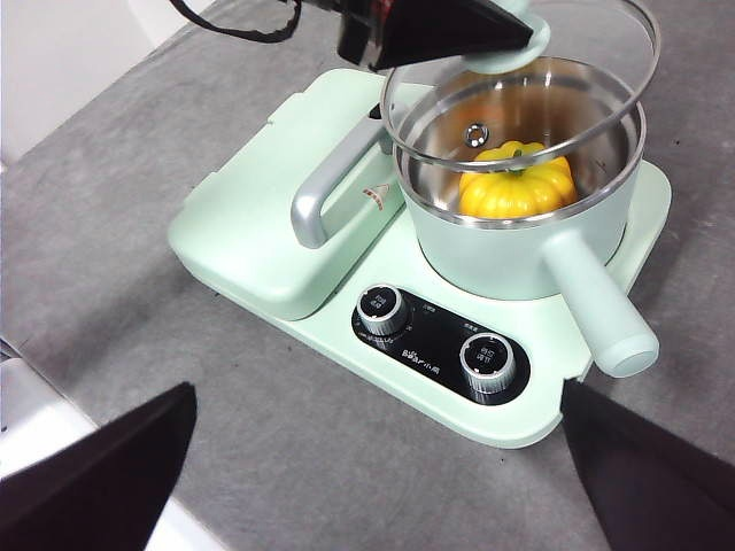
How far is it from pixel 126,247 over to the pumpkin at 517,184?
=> 44.6 centimeters.
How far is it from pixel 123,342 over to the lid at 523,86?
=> 42.6 centimeters.
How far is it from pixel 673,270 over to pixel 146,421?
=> 40.9 centimeters.
